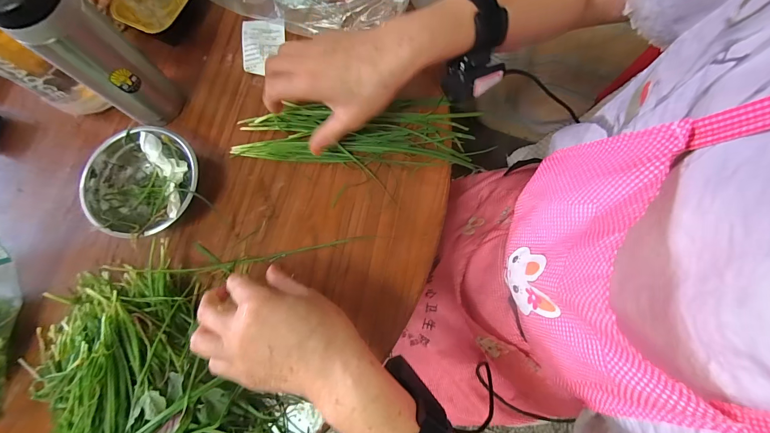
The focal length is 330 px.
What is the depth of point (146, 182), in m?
0.359
